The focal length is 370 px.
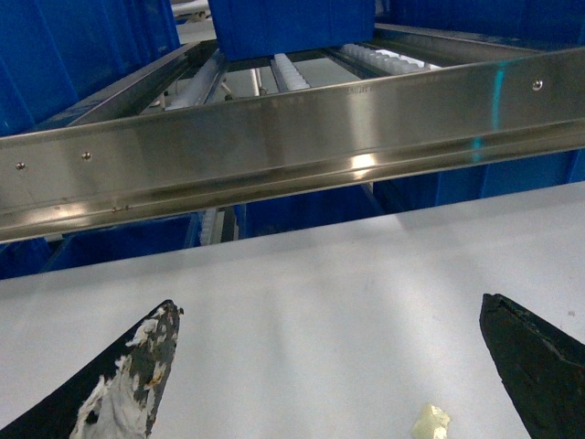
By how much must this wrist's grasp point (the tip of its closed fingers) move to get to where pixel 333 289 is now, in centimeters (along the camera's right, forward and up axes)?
(2.4, 27.9, -4.2)

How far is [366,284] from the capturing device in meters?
0.379

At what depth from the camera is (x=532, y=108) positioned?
355 millimetres

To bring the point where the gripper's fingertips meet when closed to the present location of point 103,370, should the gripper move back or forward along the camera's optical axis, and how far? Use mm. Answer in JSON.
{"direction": "back", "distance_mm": 27}

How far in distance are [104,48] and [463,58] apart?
0.487 metres

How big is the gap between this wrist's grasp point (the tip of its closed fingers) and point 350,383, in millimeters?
230

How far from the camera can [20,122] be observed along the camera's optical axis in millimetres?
329

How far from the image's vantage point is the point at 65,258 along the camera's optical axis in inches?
36.15

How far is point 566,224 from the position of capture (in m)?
0.419

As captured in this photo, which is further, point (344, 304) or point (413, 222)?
point (413, 222)

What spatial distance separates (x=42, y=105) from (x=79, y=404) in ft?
1.272

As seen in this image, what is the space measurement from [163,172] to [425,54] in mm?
463

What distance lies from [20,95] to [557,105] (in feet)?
1.632

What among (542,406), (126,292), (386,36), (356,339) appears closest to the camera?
(542,406)

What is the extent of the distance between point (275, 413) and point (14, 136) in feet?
1.012

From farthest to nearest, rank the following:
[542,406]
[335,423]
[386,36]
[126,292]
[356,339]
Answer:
[386,36]
[126,292]
[356,339]
[335,423]
[542,406]

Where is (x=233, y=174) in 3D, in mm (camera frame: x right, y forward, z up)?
(-64, 349, 49)

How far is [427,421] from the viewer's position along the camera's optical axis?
0.271 metres

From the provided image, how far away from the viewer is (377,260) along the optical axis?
404 mm

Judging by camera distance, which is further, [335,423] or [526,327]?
[335,423]

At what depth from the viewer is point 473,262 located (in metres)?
0.389

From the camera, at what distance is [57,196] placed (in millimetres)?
336

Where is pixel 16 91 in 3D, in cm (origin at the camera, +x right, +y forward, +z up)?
(-24.8, 32.1, 11.8)

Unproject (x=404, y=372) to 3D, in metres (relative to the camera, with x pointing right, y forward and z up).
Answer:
(0.085, 0.303, -0.121)

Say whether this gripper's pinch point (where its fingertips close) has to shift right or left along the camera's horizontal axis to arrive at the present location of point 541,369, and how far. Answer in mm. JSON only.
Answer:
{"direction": "right", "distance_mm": 42}

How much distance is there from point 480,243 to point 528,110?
14.4 centimetres

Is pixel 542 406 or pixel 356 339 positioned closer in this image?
pixel 542 406
